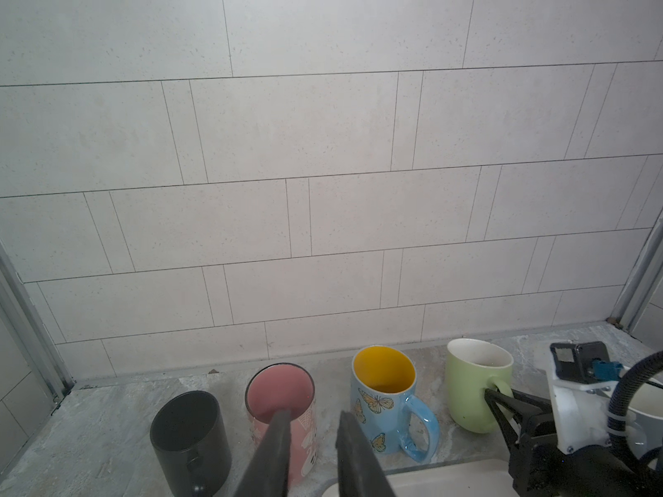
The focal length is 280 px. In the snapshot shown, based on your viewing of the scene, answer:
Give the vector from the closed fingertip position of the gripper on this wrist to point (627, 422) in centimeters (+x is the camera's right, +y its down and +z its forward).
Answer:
(24.5, 7.4, 14.4)

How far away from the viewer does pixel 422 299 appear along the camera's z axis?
0.586m

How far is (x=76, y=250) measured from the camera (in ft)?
1.401

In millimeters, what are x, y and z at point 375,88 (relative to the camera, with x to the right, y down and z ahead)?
(63, -219, 430)

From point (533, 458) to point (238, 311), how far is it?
0.454 metres

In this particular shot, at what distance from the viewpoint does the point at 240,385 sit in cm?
48.2

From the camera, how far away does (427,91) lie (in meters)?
0.446

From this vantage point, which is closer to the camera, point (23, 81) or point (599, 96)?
point (23, 81)

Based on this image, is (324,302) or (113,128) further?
(324,302)

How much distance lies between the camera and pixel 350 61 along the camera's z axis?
411mm

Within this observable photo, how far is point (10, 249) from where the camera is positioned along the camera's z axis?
406mm

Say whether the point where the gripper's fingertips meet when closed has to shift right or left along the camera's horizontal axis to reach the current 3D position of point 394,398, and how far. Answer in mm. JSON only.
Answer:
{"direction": "right", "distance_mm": 84}

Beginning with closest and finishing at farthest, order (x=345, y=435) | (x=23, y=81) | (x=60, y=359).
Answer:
(x=345, y=435)
(x=23, y=81)
(x=60, y=359)

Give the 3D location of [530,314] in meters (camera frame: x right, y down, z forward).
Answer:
(0.441, 0.141, 0.648)

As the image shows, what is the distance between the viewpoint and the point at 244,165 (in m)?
0.433

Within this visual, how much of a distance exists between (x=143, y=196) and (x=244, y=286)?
0.212 m

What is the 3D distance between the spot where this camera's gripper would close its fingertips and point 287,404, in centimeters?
32.4

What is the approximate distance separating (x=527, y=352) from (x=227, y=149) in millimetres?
656

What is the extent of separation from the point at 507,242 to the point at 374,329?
0.306 metres

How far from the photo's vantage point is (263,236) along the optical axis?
47.9 centimetres

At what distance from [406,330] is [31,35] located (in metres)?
0.731

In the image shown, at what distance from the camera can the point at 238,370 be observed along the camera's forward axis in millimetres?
527

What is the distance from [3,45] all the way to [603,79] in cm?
84.7

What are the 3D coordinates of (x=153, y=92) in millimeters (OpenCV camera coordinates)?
(-247, -202, 378)

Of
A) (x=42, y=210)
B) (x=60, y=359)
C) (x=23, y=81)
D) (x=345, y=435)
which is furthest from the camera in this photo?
(x=60, y=359)

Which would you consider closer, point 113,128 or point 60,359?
point 113,128

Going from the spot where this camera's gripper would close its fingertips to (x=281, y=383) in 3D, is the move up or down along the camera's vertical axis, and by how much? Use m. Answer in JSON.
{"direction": "down", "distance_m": 0.118}
